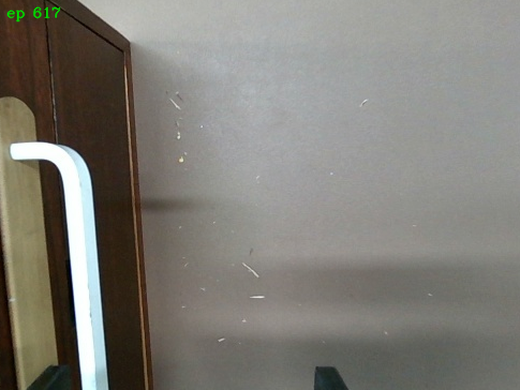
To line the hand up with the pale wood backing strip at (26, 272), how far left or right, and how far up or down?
Left by 0.077 m / up by 0.038 m.
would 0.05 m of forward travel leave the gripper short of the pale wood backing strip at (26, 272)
Nope.
